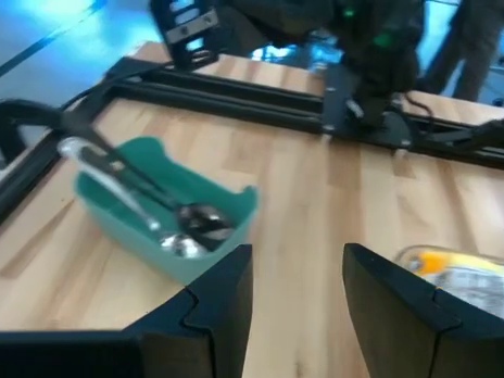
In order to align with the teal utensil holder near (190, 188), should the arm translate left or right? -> left
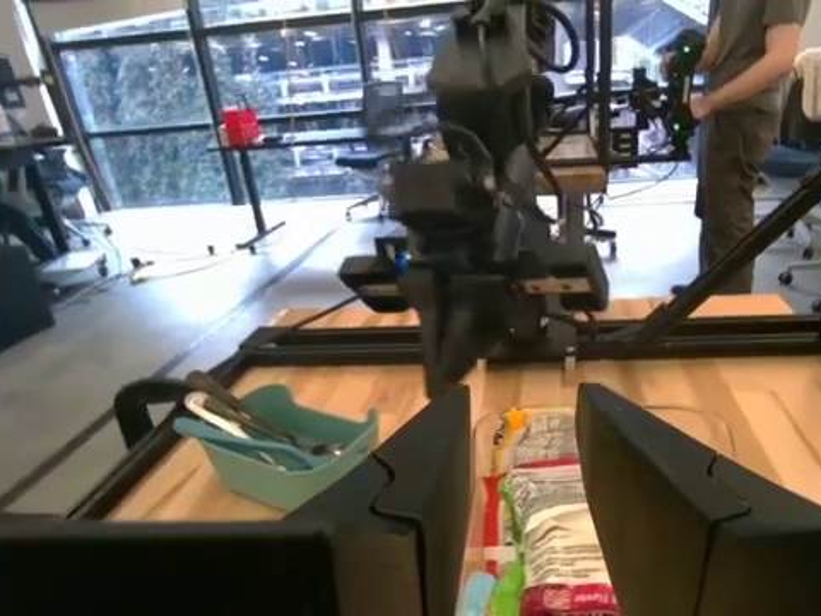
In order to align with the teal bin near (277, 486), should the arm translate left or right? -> left
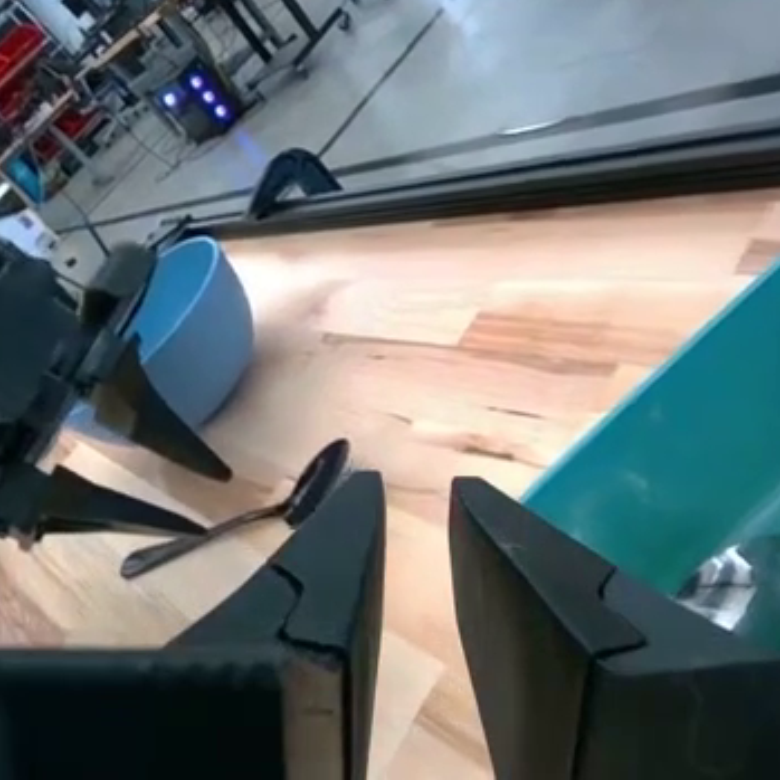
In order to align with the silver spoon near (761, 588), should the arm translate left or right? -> right
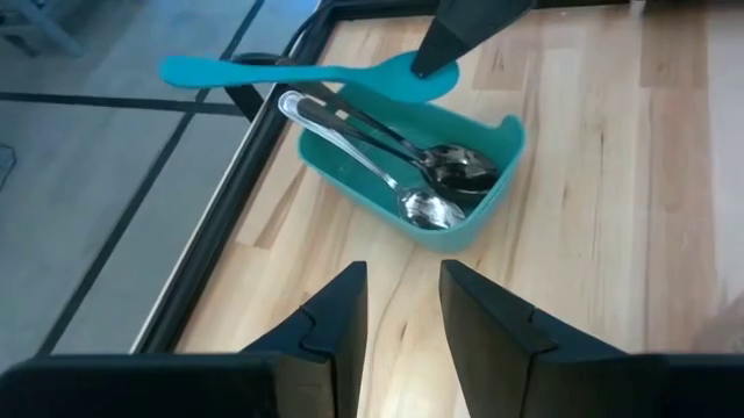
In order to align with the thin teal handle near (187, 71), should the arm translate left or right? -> left
